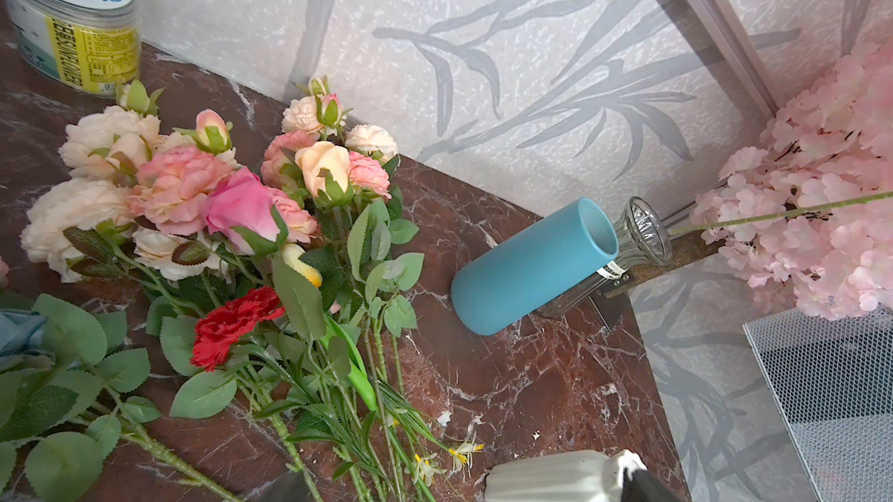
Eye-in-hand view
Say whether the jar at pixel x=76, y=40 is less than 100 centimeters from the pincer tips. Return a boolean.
true

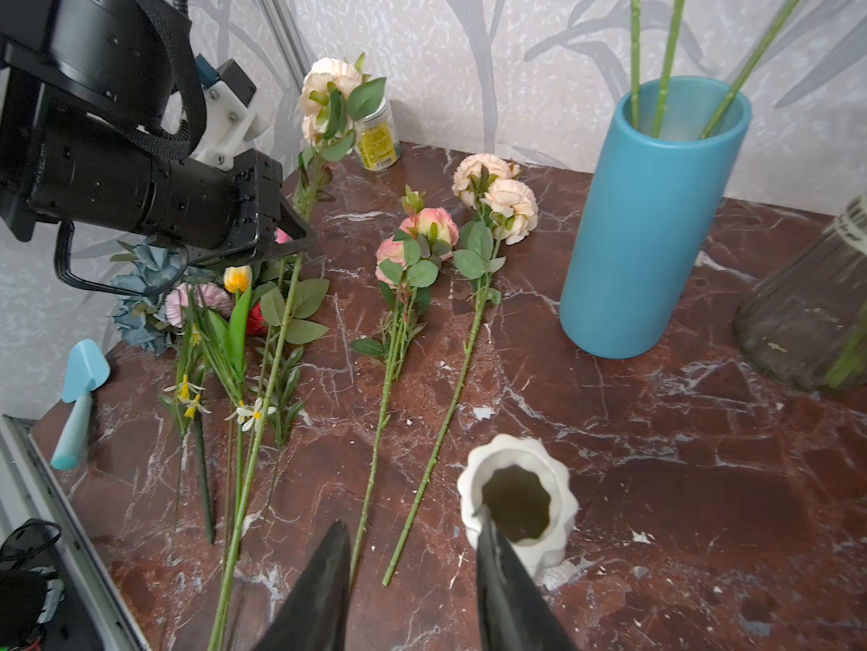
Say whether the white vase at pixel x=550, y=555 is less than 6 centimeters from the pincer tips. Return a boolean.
false

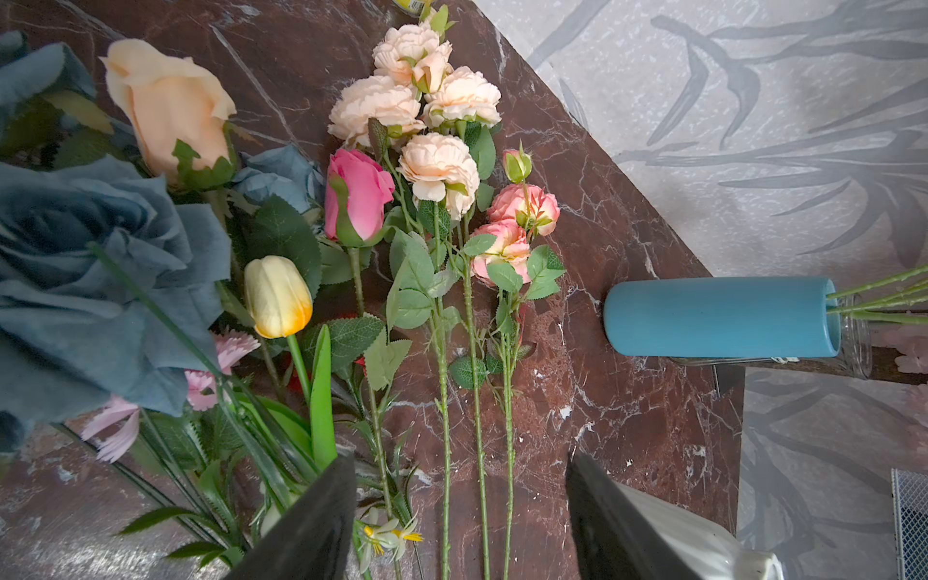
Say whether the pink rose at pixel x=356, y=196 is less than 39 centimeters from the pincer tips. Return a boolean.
true

